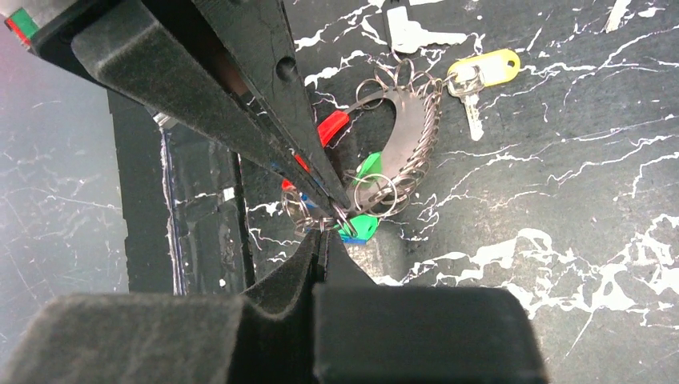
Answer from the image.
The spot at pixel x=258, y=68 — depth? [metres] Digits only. 0.113
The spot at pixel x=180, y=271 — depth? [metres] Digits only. 0.299
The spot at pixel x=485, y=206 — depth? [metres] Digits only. 0.237
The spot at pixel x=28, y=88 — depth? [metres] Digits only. 0.375
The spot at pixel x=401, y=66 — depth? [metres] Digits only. 0.262
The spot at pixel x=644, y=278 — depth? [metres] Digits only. 0.208
